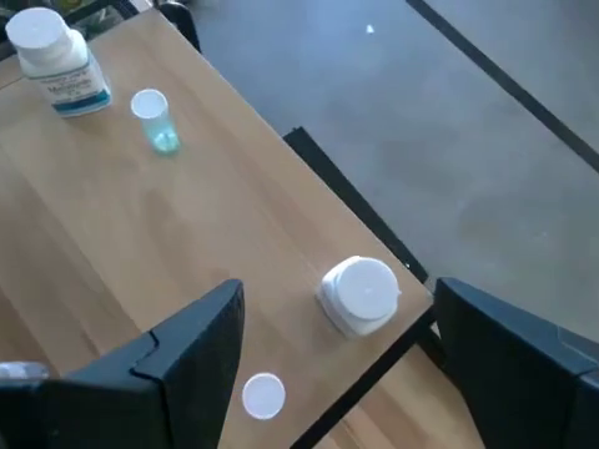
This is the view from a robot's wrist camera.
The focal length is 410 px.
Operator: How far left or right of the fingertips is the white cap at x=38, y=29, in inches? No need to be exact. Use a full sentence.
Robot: To line the gripper up with the white cap at x=38, y=29, it needs to move 8 in left.
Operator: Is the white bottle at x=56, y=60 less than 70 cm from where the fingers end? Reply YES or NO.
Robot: YES
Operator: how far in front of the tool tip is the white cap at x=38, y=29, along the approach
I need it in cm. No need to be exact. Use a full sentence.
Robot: The gripper's remaining advance to be level with the white cap at x=38, y=29 is 23 cm.
